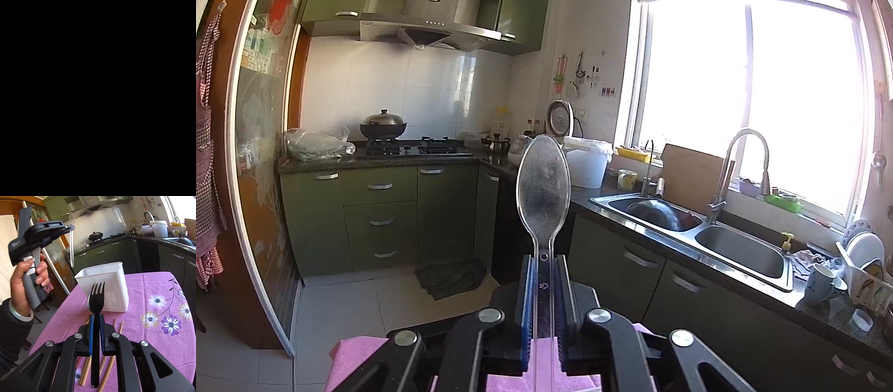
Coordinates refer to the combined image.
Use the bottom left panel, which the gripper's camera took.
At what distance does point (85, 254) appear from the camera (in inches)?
64.66

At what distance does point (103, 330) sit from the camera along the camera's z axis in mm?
81

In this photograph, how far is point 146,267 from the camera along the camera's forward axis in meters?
1.279

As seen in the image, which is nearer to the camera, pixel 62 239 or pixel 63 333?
pixel 63 333

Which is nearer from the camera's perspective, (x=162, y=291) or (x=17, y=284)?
(x=17, y=284)

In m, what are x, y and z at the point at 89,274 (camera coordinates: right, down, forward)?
(-0.030, -0.067, 0.318)

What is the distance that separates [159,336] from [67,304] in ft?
1.453

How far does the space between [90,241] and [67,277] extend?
1.069 metres

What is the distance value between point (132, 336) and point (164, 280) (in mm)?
306

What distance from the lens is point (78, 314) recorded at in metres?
0.383

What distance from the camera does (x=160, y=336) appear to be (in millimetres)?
190

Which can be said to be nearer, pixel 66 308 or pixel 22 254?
pixel 22 254

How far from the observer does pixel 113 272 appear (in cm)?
21.5

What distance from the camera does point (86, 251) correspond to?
1.610 meters

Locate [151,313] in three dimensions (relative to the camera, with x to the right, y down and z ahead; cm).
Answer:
(17.4, 6.1, 26.0)

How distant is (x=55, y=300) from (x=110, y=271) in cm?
216.1

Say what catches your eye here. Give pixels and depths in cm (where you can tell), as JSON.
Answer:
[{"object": "pink flowered cloth", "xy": [155, 331], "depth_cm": 20.8}, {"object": "white utensil holder", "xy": [116, 284], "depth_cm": 23.7}, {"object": "clear spoon", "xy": [71, 247]}, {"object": "black plastic fork", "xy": [96, 299], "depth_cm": 13.3}]

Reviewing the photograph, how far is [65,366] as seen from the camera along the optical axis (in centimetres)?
4.3
